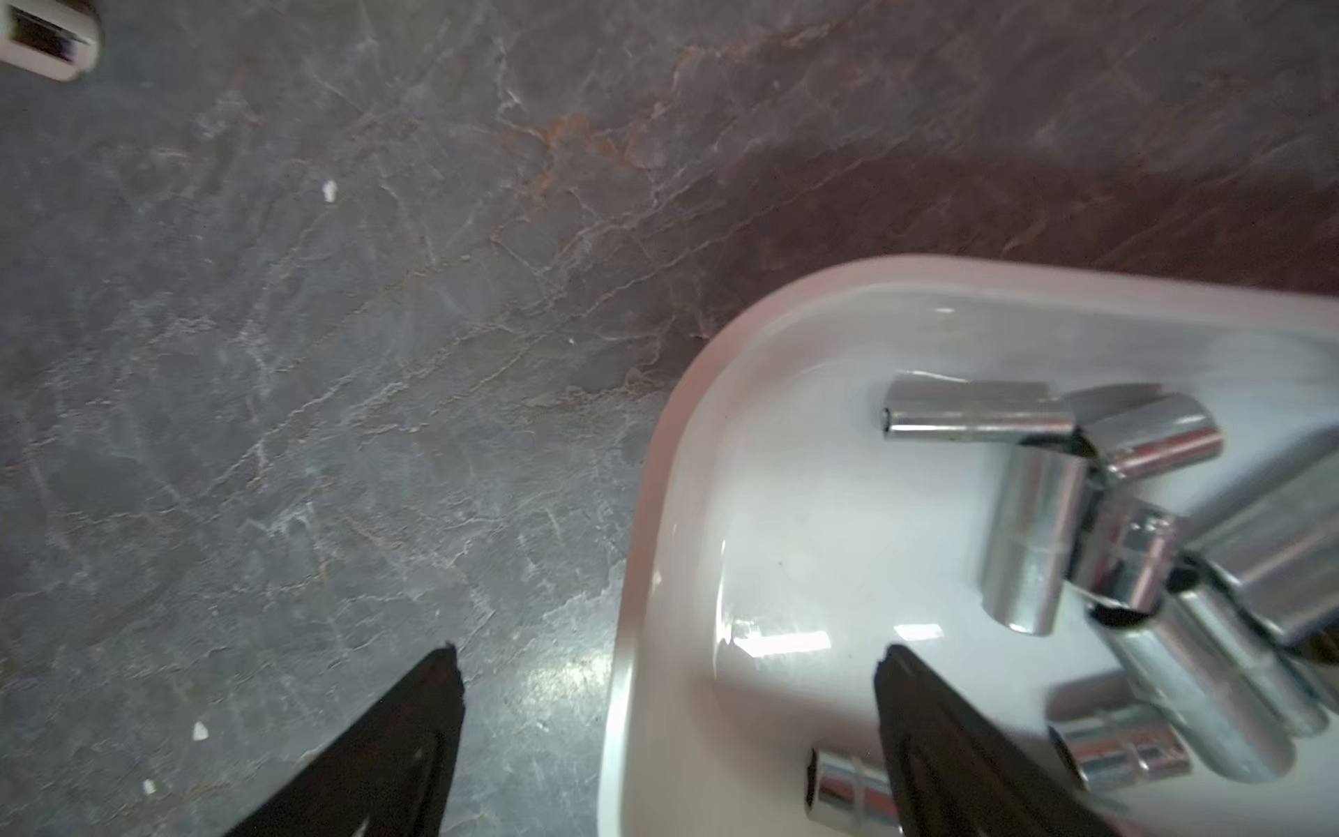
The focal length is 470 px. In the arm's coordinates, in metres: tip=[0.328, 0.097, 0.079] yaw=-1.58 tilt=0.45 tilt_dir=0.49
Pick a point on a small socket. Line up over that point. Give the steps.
Small socket: pixel (844, 787)
Where the gripper would land: (709, 552)
Error right in the picture: about 0.047 m
Error up in the picture: about -0.073 m
Picture right, in the arm's axes = (cos(yaw), sin(yaw)) = (cos(-1.58), sin(-1.58)) = (-0.009, -1.000)
Picture up, in the arm's axes = (-sin(yaw), cos(yaw)) = (1.000, -0.009)
Move = error right * picture right + error up * picture up = 0.047 * (-0.009, -1.000) + (-0.073) * (1.000, -0.009) = (-0.073, -0.046) m
Target = tip + move = (0.328, 0.097) + (-0.073, -0.046) = (0.255, 0.051) m
Length of the move = sqrt((-0.073)^2 + (-0.046)^2) = 0.086 m
Already lined up (within 0.02 m)? 0.086 >= 0.02, so no
